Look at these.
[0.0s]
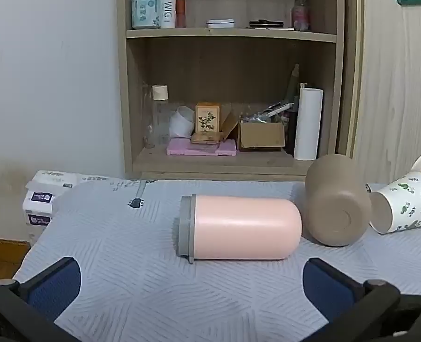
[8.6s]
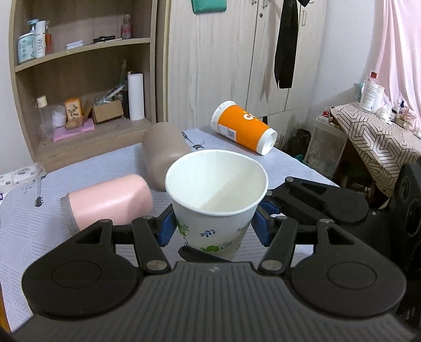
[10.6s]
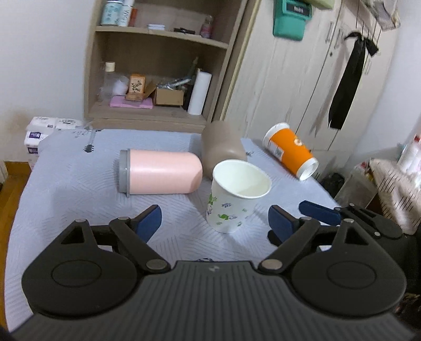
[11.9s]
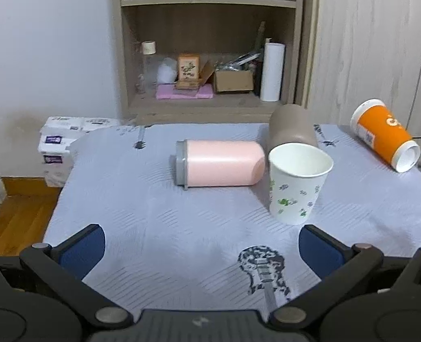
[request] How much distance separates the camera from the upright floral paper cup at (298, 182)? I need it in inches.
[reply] ~12.2 inches
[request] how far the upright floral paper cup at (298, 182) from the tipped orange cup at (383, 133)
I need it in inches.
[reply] ~10.7 inches
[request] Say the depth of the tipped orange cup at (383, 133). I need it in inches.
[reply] ~18.3 inches
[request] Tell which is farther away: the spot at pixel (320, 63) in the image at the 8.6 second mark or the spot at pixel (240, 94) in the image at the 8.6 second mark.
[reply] The spot at pixel (320, 63) in the image at the 8.6 second mark
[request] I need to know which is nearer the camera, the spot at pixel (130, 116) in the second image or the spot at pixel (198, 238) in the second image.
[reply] The spot at pixel (198, 238) in the second image
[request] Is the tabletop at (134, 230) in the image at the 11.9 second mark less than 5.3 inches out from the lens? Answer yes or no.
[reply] No
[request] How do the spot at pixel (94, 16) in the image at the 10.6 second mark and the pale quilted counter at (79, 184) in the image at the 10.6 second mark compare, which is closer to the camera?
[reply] The pale quilted counter at (79, 184) in the image at the 10.6 second mark
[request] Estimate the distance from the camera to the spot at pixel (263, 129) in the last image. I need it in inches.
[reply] ~21.8 inches
